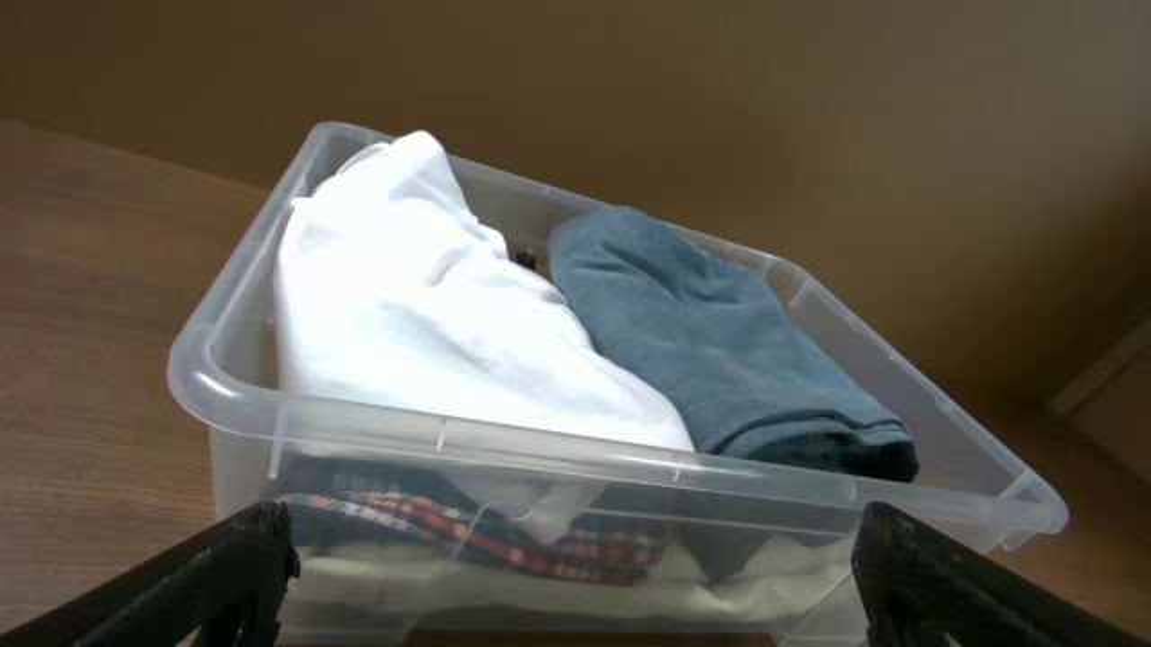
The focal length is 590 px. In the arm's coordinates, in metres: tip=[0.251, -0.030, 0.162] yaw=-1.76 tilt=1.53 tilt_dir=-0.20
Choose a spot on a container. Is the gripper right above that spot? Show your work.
Container: at (360, 417)
Where the gripper would land: below the picture
Error right in the picture ≈ -0.048 m
Error up in the picture ≈ 0.066 m
Picture right, in the arm's axes = (cos(yaw), sin(yaw)) = (cos(-1.76), sin(-1.76)) = (-0.188, -0.982)
Picture up, in the arm's axes = (-sin(yaw), cos(yaw)) = (0.982, -0.188)
Move = error right × picture right + error up × picture up = -0.048 × (-0.188, -0.982) + 0.066 × (0.982, -0.188) = (0.074, 0.035) m
Target = tip + move = (0.251, -0.030) + (0.074, 0.035) = (0.325, 0.005) m
Distance to move = √(0.074² + 0.035²) = 0.082 m
Lined up (within 0.02 m)? 0.082 ≥ 0.02, so no
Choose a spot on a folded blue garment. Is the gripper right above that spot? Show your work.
Folded blue garment: at (709, 342)
Where the gripper would land: below the picture
Error right in the picture ≈ 0.103 m
Error up in the picture ≈ 0.225 m
Picture right, in the arm's axes = (cos(yaw), sin(yaw)) = (cos(-1.76), sin(-1.76)) = (-0.188, -0.982)
Picture up, in the arm's axes = (-sin(yaw), cos(yaw)) = (0.982, -0.188)
Move = error right × picture right + error up × picture up = 0.103 × (-0.188, -0.982) + 0.225 × (0.982, -0.188) = (0.202, -0.143) m
Target = tip + move = (0.251, -0.030) + (0.202, -0.143) = (0.453, -0.173) m
Distance to move = √(0.202² + (-0.143)²) = 0.247 m
Lined up (within 0.02 m)? 0.247 ≥ 0.02, so no
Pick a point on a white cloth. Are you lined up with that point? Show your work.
White cloth: at (414, 308)
Where the gripper would land: below the picture
Error right in the picture ≈ -0.051 m
Error up in the picture ≈ 0.139 m
Picture right, in the arm's axes = (cos(yaw), sin(yaw)) = (cos(-1.76), sin(-1.76)) = (-0.188, -0.982)
Picture up, in the arm's axes = (-sin(yaw), cos(yaw)) = (0.982, -0.188)
Move = error right × picture right + error up × picture up = -0.051 × (-0.188, -0.982) + 0.139 × (0.982, -0.188) = (0.146, 0.024) m
Target = tip + move = (0.251, -0.030) + (0.146, 0.024) = (0.397, -0.006) m
Distance to move = √(0.146² + 0.024²) = 0.148 m
Lined up (within 0.02 m)? 0.148 ≥ 0.02, so no
